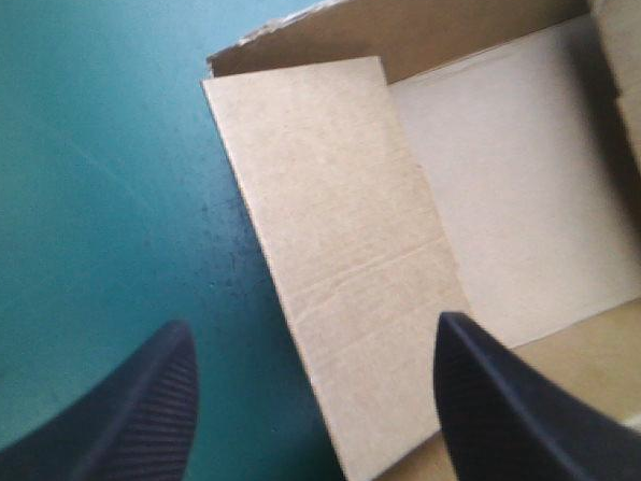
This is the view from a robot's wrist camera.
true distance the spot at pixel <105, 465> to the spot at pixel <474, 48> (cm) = 31.2
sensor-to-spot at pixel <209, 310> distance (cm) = 31.7
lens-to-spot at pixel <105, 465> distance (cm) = 7.2
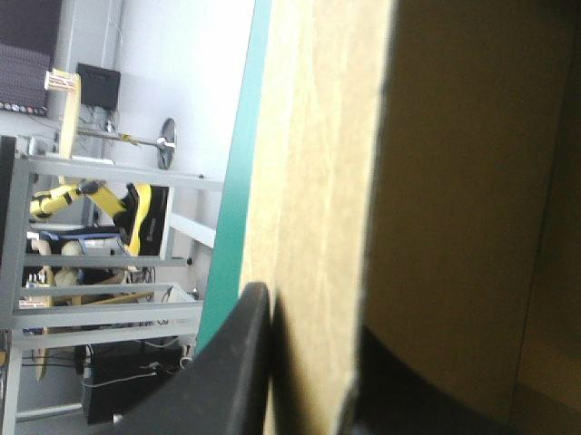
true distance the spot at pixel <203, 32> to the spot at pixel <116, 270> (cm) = 195.7
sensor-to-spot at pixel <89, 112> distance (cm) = 534.0
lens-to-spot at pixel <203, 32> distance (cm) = 332.9
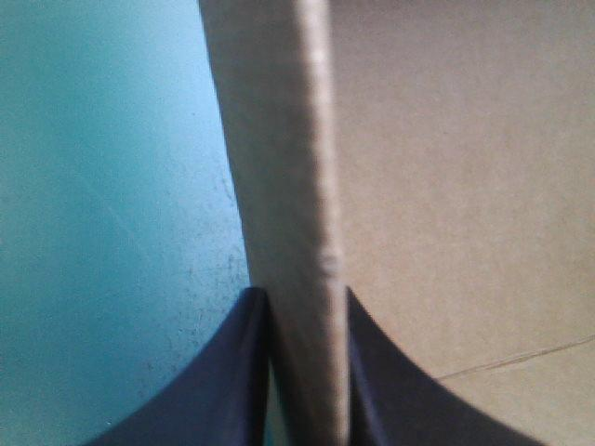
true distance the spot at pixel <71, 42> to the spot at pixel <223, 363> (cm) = 44.1
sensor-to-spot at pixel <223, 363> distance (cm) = 8.1
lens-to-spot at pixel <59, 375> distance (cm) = 33.2
